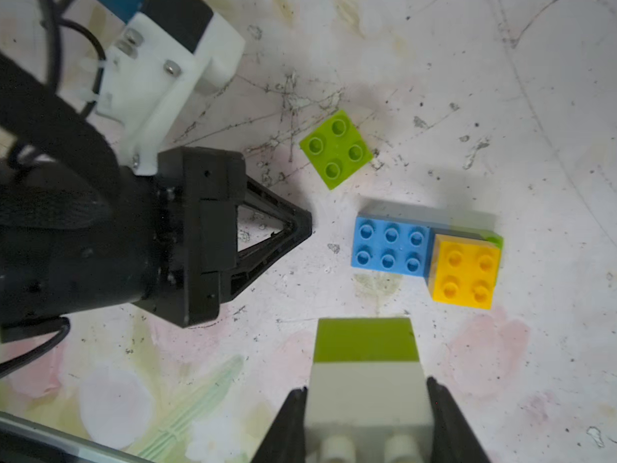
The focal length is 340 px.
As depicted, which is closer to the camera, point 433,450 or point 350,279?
point 433,450

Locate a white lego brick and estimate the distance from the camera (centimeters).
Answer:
(368, 394), 8.7 centimeters

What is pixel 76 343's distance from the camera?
29.3 cm

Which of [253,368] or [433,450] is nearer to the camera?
[433,450]

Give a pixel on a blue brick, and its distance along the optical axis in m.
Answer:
(390,247), 0.213 m

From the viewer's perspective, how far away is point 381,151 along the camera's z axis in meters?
0.222

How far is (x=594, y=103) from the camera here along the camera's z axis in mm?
189

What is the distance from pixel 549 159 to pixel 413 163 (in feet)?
0.299

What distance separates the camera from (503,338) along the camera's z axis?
22.6cm

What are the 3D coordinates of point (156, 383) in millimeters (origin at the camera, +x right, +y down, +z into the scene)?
(-113, 109, 286)

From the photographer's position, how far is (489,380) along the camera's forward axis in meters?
0.233

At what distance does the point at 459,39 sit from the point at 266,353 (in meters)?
0.245

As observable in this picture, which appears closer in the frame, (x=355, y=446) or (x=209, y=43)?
(x=355, y=446)

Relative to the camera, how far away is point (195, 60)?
168 mm

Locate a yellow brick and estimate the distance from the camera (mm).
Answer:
[466, 273], 168 mm

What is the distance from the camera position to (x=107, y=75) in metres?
0.158

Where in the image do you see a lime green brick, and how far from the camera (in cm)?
(362, 340), 10.4 cm

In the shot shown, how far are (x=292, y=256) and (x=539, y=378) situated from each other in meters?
0.199

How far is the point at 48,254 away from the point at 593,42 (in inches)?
11.67

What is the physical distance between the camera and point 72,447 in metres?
0.310

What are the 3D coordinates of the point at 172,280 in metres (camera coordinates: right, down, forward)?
(-0.053, 0.018, 0.147)
